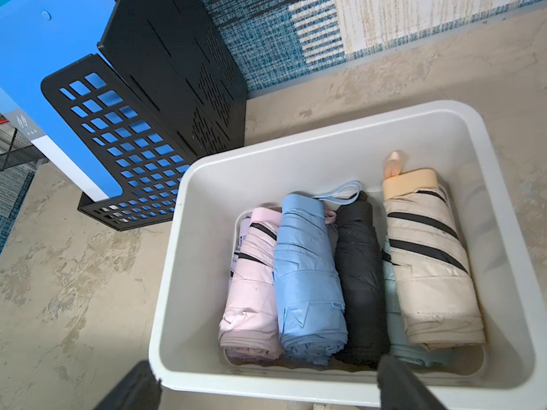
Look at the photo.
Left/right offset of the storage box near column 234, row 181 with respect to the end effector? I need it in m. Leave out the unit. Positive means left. 0.042
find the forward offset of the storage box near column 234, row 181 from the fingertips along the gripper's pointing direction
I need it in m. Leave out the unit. 0.276
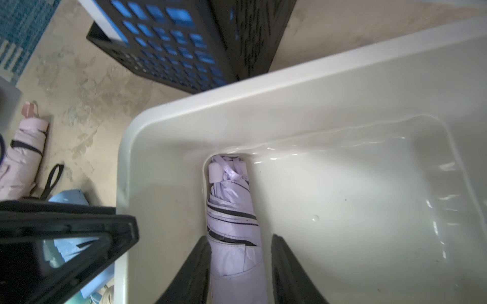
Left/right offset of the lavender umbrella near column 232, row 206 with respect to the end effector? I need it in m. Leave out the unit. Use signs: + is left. 0.011
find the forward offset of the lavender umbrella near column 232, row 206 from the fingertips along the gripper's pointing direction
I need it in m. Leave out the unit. 0.086
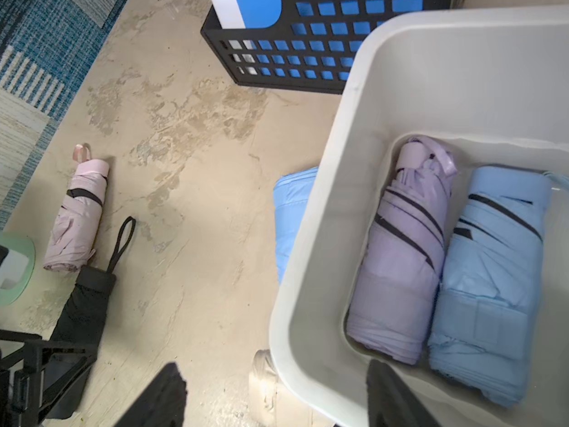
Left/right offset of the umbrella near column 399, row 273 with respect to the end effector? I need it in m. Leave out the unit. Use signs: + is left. -0.091
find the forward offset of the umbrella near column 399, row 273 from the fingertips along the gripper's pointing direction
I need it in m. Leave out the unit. 0.121
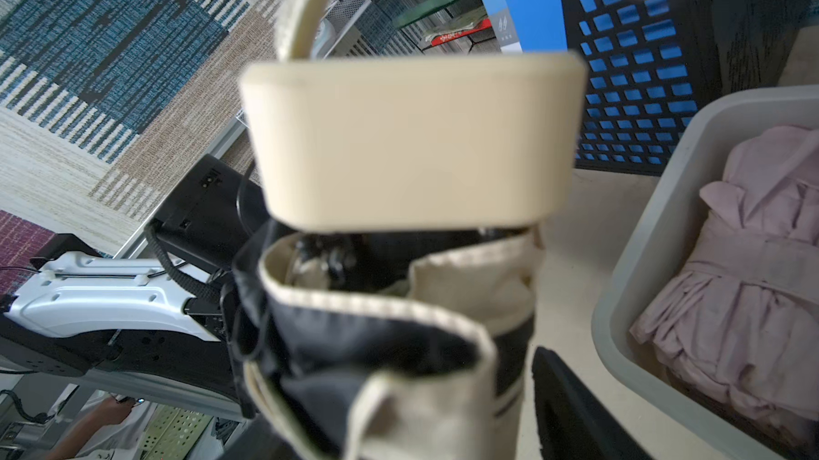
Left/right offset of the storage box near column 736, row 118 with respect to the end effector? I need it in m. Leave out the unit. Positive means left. -0.225
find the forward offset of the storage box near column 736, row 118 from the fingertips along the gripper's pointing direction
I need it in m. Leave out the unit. 0.168
